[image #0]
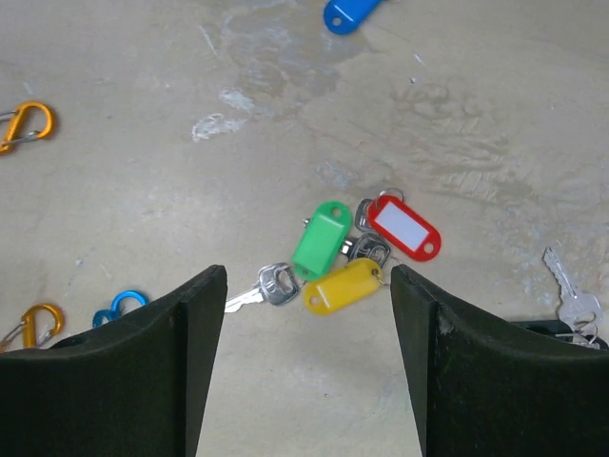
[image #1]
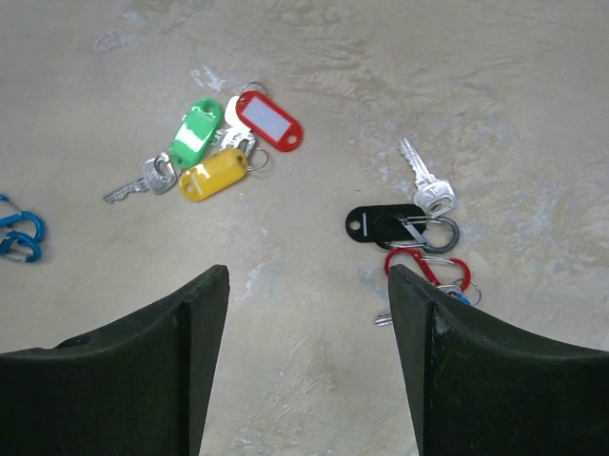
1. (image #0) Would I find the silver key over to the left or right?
right
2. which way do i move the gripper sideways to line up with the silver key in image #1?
left
